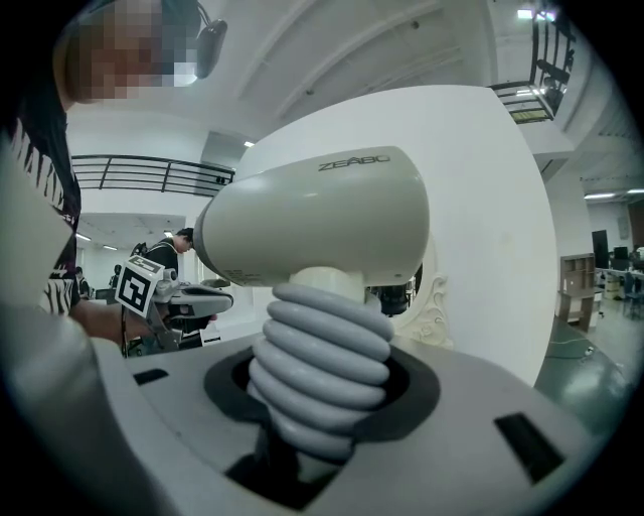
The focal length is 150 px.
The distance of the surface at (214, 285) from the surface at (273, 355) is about 282.9 cm.
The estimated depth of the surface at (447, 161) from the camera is 46.7 cm.
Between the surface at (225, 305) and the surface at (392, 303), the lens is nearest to the surface at (225, 305).
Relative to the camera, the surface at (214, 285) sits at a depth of 222.1 cm.
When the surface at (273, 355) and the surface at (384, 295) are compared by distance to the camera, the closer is the surface at (273, 355).
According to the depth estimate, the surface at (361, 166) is 7.2 cm from the camera.
